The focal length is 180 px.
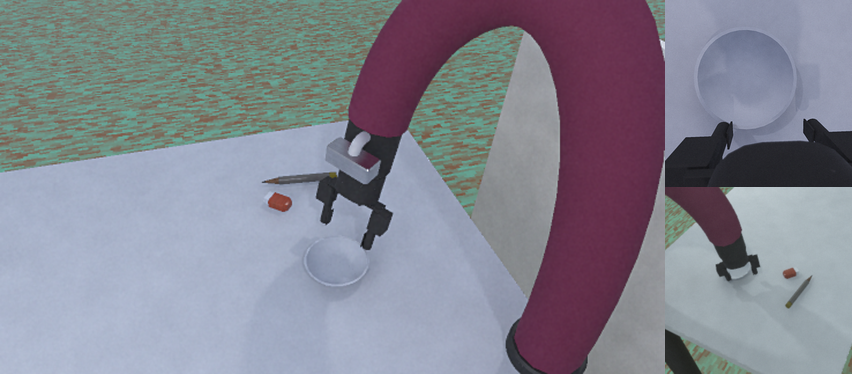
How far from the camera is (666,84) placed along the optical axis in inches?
6.67

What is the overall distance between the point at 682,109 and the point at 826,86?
0.150 metres

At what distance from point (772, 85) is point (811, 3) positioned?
98 mm

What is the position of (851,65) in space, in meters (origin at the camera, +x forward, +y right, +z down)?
(0.191, 0.101, -0.031)

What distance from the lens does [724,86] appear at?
6.75 inches

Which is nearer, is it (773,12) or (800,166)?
(800,166)

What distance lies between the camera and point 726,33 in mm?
155

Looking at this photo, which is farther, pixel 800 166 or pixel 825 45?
pixel 825 45

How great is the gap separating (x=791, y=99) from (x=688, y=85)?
100 mm

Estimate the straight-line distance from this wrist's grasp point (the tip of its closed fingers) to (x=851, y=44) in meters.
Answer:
0.129

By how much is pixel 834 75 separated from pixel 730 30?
0.117 metres

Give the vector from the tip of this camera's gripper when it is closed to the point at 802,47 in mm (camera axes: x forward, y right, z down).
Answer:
(30, 38, -78)

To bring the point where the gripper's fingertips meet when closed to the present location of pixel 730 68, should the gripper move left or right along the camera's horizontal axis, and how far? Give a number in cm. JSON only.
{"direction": "left", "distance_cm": 3.6}

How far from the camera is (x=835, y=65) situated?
189mm

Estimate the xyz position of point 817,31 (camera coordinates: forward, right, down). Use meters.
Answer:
(0.187, 0.063, -0.066)

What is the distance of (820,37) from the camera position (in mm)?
187

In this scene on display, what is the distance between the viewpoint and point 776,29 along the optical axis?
0.182 metres

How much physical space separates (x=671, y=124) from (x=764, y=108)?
91 millimetres

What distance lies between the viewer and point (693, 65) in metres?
0.172

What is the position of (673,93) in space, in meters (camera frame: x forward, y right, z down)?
(0.170, -0.083, 0.000)

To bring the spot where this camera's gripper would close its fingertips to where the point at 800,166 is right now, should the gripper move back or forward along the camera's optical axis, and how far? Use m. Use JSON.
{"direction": "back", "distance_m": 0.099}

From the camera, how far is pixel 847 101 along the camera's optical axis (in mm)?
190

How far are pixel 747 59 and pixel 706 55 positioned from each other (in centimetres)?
3.9

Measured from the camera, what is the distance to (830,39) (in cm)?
18.8
